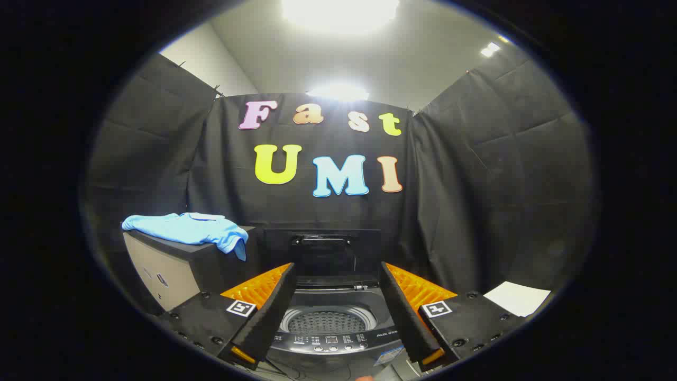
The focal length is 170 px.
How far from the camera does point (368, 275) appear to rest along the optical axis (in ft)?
1.591

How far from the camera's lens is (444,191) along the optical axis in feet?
3.163

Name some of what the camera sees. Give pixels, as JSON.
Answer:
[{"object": "washing machine", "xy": [330, 330]}, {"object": "white sheet", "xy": [517, 297]}, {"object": "light blue garment", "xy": [191, 228]}, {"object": "box", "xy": [174, 267]}]

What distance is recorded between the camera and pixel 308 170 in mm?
1090

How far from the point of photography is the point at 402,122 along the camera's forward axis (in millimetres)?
1269

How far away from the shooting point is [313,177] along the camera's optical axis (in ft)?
3.563

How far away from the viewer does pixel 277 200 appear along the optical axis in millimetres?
1039

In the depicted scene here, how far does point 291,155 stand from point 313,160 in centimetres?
16.3

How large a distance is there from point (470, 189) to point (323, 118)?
1121 mm

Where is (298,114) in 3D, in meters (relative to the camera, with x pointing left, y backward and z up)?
(0.345, -1.130, 0.718)

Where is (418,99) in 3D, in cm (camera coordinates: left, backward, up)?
(-111.7, -201.3, 169.4)

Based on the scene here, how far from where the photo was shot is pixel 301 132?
112.1 centimetres

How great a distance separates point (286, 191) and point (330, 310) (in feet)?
2.753

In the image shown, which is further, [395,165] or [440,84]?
[440,84]

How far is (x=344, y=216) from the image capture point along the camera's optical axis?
1067 millimetres

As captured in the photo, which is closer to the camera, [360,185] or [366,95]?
[360,185]

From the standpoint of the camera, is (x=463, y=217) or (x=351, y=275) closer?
(x=351, y=275)

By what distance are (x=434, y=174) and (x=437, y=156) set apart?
150 mm
